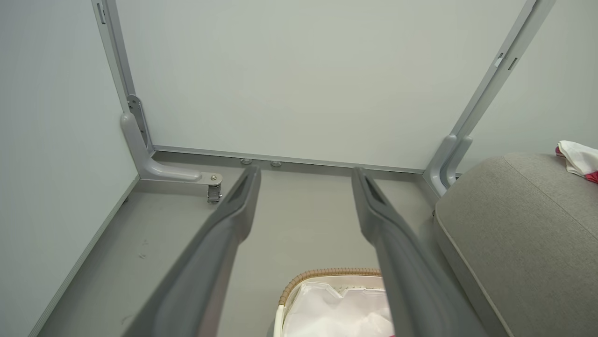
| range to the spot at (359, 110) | 69.3 centimeters |
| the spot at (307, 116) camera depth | 69.4 centimeters |
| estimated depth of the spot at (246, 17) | 52.2 centimeters |
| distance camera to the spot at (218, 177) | 67.6 centimeters |
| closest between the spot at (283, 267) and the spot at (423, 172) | the spot at (283, 267) |
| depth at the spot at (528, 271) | 39.0 centimeters |
